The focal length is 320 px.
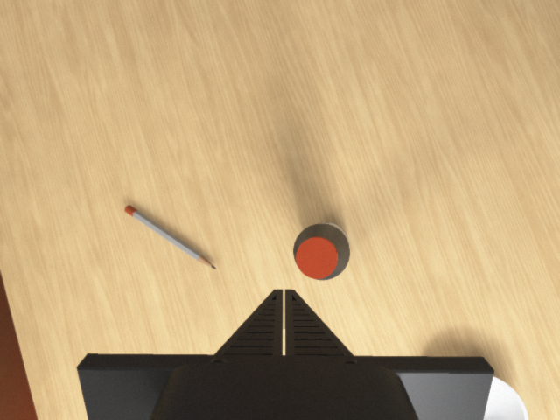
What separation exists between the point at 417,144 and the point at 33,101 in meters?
0.530

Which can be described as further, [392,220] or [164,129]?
[164,129]

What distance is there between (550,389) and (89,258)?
1.846 feet

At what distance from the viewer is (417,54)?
0.367 meters

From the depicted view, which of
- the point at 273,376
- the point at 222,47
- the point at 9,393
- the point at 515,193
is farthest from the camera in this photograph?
the point at 9,393

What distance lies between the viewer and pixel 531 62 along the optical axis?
344mm

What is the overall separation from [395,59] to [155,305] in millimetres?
422

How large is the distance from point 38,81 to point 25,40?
0.067 meters

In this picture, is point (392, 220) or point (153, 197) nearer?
point (392, 220)

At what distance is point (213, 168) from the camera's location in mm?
412

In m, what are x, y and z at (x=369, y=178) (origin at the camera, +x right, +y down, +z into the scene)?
(0.103, -0.037, 0.374)

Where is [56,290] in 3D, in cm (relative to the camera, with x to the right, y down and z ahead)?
(-31.3, 11.2, 45.4)

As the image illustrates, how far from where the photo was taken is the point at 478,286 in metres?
0.348

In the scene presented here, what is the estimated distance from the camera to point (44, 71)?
0.468m

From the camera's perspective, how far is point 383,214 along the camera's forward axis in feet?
1.212

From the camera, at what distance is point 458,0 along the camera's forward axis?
0.360m

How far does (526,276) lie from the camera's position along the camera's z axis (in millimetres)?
339
